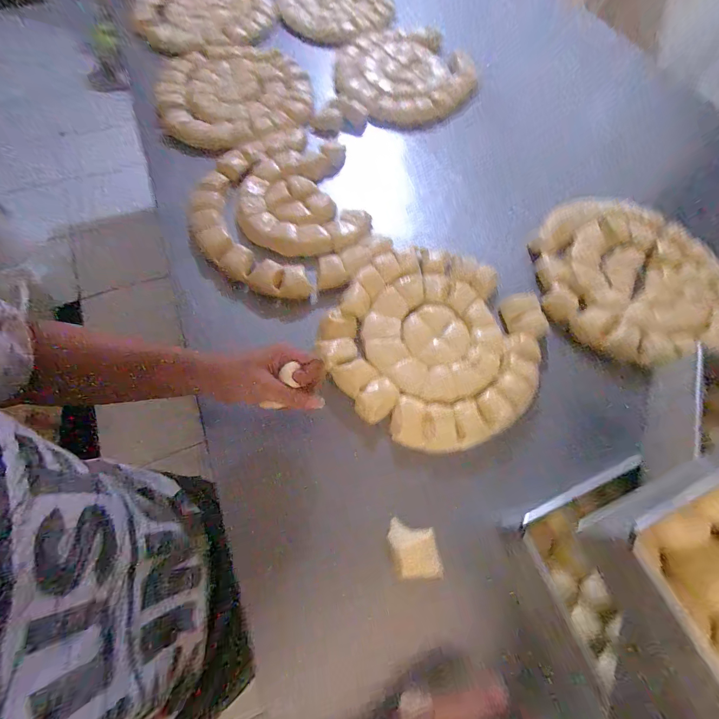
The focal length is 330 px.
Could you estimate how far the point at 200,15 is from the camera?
0.68 m

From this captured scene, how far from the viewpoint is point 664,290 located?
479 millimetres

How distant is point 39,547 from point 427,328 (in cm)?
39.0

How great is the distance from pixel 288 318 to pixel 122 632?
0.34 m

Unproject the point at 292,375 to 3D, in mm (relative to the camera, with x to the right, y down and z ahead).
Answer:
(-63, 15, 314)

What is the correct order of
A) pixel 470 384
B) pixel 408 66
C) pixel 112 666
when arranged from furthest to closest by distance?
pixel 408 66
pixel 470 384
pixel 112 666

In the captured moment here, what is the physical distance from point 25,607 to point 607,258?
69.3cm

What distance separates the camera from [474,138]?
70.6cm

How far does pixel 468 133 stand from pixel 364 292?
0.51 m

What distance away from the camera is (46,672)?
16.2cm

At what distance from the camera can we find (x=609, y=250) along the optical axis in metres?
0.51

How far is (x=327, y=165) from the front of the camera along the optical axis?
1.850 feet

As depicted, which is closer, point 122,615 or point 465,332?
point 122,615

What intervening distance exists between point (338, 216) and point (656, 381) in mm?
469

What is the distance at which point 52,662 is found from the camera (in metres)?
0.17

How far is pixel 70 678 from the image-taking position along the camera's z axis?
172 mm

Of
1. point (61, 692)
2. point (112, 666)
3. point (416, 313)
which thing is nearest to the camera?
point (61, 692)

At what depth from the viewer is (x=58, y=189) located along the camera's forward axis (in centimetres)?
51.0

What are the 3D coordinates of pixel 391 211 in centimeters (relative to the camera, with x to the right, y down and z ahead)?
(8.0, -36.6, 81.9)

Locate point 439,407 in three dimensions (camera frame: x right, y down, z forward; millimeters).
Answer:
(94, 56, 389)

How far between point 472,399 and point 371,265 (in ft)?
0.74

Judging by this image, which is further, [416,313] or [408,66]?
[408,66]

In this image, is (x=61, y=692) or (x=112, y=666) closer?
(x=61, y=692)
